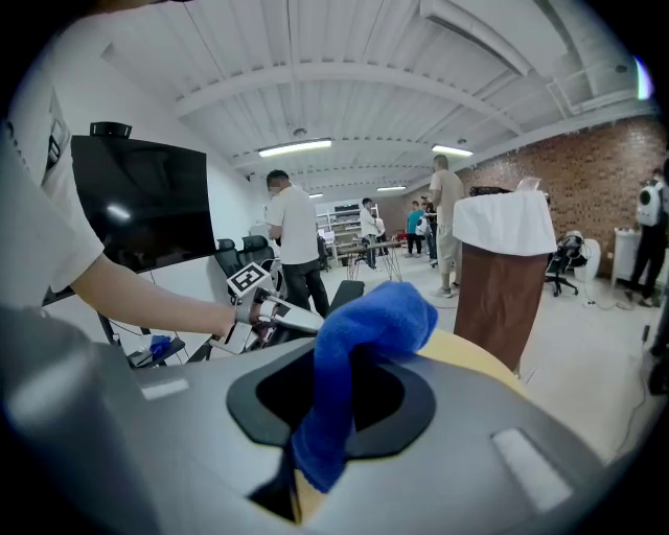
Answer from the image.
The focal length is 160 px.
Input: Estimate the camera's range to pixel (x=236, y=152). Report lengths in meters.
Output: 2.380 meters
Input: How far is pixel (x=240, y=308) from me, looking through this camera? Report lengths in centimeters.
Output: 21.2 centimeters
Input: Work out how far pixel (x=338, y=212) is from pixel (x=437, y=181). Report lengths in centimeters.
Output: 350.6 centimeters
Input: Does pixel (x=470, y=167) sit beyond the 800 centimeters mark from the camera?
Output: no
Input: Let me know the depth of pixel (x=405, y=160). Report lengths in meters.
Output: 3.937 meters
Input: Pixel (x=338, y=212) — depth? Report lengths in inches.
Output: 189.7 inches
